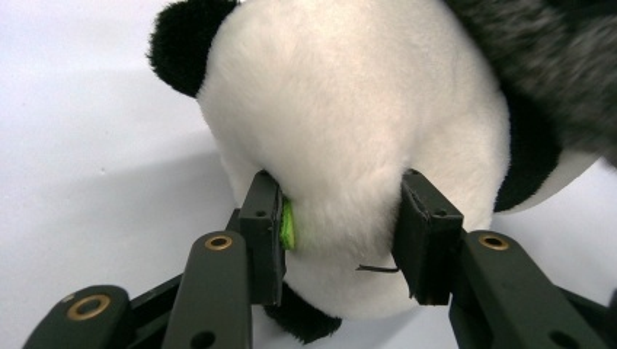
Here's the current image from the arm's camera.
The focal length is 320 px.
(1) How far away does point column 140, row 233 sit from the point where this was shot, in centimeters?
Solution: Roughly 13.2 centimeters.
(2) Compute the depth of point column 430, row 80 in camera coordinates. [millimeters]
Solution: Roughly 108 millimeters.
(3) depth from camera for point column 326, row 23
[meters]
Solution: Depth: 0.097 meters.
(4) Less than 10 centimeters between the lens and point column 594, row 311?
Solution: Yep.
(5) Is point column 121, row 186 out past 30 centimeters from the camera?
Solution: Nope.
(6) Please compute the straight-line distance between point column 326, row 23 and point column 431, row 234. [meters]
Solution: My estimate is 0.069 meters.
